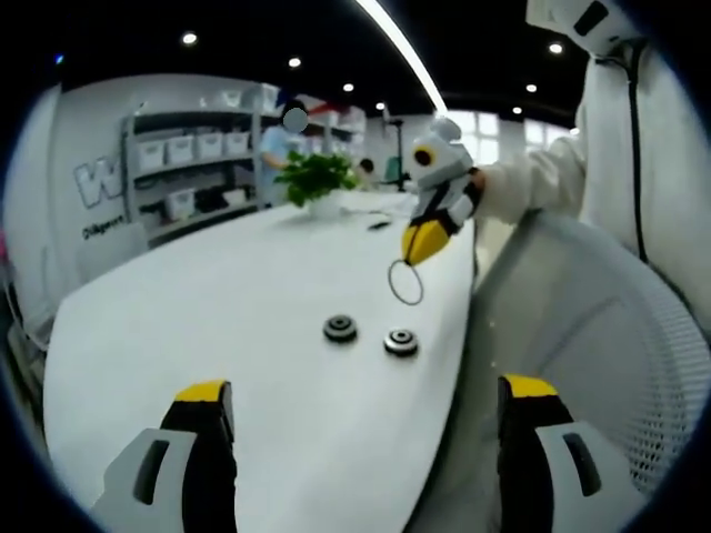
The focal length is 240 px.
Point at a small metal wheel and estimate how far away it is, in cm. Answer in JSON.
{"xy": [339, 328], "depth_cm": 29.4}
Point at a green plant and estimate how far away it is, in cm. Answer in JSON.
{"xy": [317, 174], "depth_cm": 85.5}
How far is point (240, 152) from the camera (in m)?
1.988
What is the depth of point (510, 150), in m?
3.822
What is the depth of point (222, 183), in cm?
242.0
